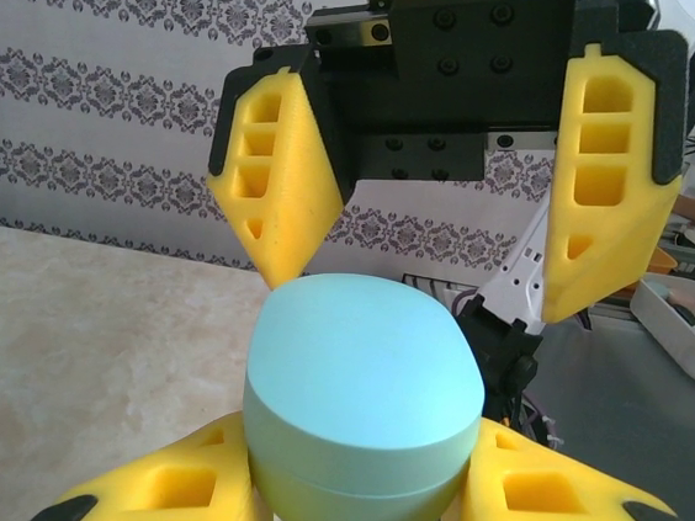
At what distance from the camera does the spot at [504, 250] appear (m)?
The depth is 0.795 m.
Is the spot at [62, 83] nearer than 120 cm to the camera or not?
Yes
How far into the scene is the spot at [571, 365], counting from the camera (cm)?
Looks like 68.3 cm.
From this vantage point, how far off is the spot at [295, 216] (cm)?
Maybe 14.4 cm.
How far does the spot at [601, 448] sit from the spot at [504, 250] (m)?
0.343 m
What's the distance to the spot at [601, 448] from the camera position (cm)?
The depth is 54.7 cm.
